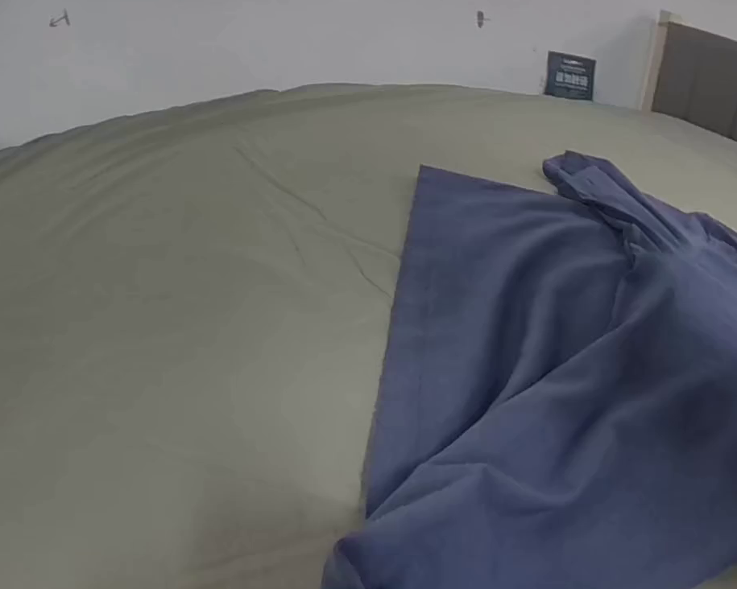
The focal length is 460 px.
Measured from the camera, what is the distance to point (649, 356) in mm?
228

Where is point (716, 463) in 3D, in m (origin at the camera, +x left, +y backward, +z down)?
(-0.172, -0.171, 0.071)

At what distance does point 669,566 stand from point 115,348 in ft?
1.00

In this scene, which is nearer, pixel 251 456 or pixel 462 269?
pixel 251 456

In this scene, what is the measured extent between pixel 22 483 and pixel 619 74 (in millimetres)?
1608

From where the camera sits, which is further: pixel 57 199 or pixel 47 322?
pixel 57 199

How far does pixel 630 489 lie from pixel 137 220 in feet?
1.37

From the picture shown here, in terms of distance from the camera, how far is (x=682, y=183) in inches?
22.72

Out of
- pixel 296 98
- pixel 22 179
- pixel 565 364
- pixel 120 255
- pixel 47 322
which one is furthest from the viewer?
pixel 296 98

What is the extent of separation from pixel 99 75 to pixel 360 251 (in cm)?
93.3

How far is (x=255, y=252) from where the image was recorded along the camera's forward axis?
330 mm

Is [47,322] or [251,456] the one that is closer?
[251,456]

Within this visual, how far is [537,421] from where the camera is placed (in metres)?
0.19

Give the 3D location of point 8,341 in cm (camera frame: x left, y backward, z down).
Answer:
(24.5, -25.0, 1.8)

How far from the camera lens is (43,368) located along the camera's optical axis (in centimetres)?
22.9

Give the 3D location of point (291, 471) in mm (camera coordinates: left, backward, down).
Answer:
(33, -182, 74)

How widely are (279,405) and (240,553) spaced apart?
0.08 m

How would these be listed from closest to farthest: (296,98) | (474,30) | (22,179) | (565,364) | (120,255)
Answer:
(565,364)
(120,255)
(22,179)
(296,98)
(474,30)

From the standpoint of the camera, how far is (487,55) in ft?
3.63

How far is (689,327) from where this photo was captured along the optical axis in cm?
24.7

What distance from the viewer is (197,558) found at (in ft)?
0.48

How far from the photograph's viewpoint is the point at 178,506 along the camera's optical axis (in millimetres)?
164

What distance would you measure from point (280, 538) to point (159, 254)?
249 millimetres
